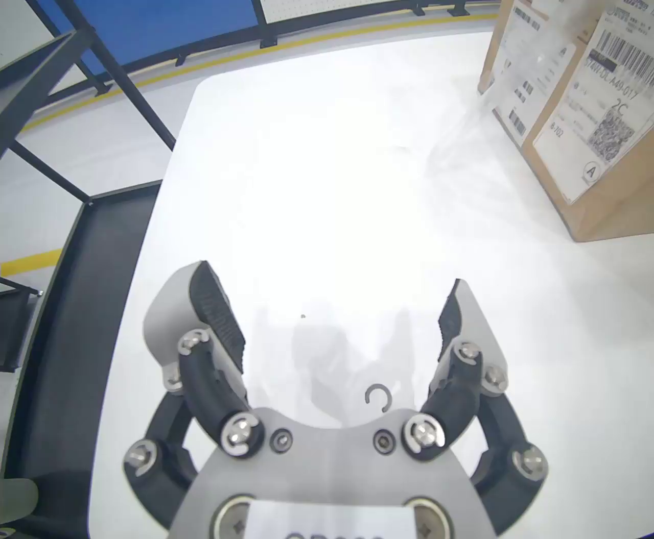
- Tell me if point x=553, y=491 is farther away than point x=152, y=493.
(A) Yes (B) No
- (A) Yes
- Point x=404, y=198 — depth?
(A) 0.428 metres (B) 0.238 metres
- (B) 0.238 metres
- I'd like to know the distance between point x=243, y=120 and point x=324, y=370.
(A) 0.528 metres (B) 0.823 metres (C) 0.339 metres (D) 0.217 metres
- (C) 0.339 metres
- Based on this photo, what's the distance between point x=152, y=493 and point x=553, y=491?
(A) 0.138 metres (B) 0.211 metres
- (B) 0.211 metres
